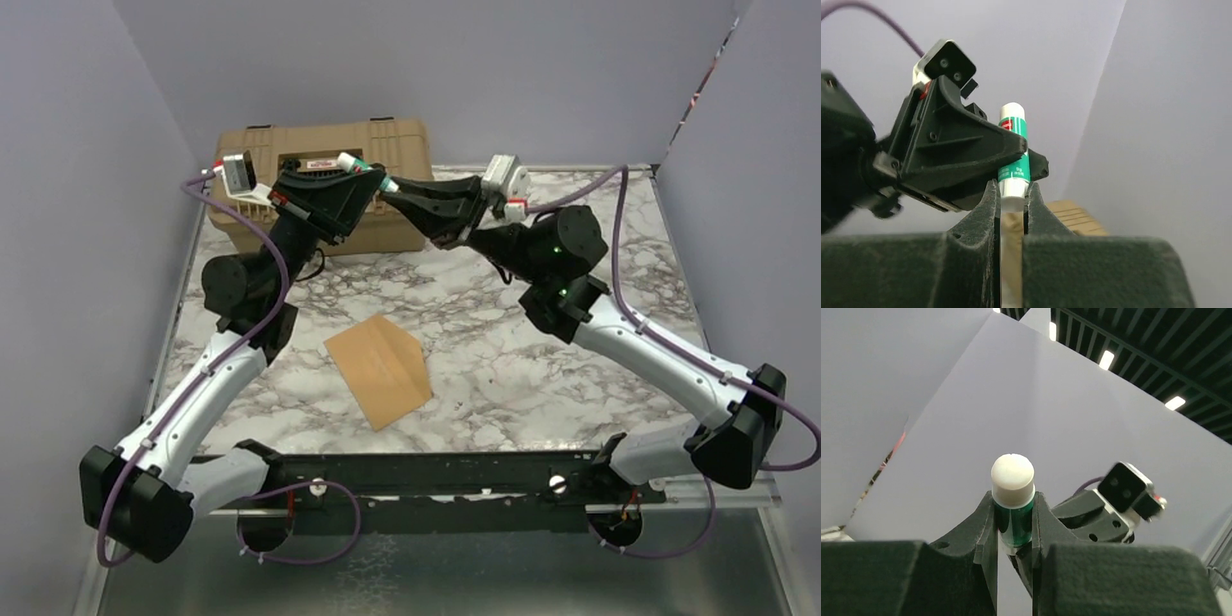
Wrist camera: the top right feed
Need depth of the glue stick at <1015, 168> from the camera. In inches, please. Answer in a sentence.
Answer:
Relative to the camera, the glue stick at <1015, 168> sits at a depth of 5.6 in.
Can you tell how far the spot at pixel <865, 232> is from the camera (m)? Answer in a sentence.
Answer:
In this image, the depth of the spot at pixel <865, 232> is roughly 0.669 m.
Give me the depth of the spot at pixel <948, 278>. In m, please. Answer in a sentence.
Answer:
Relative to the camera, the spot at pixel <948, 278> sits at a depth of 0.044 m.
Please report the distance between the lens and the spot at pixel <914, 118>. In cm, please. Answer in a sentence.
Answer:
The distance from the camera to the spot at pixel <914, 118> is 19.1 cm.
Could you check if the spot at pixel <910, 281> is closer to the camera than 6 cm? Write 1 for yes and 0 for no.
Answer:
1
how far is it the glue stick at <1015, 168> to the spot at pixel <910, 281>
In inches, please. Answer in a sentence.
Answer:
The real-world distance between the glue stick at <1015, 168> and the spot at pixel <910, 281> is approximately 4.4 in.
